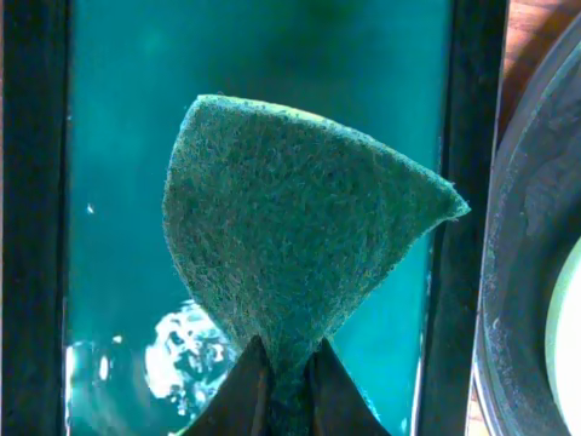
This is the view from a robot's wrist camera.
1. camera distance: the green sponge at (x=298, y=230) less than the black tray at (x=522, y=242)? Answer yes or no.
Yes.
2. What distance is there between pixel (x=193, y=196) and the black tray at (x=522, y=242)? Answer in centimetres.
17.5
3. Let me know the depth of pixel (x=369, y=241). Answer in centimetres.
8.5
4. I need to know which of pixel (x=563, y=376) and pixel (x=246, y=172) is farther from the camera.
pixel (x=563, y=376)
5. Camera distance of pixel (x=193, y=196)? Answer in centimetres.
9.6
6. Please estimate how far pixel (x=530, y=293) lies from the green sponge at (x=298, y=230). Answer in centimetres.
17.2
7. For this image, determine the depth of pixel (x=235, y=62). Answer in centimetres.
18.3
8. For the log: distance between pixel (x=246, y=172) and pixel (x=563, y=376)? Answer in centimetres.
20.9
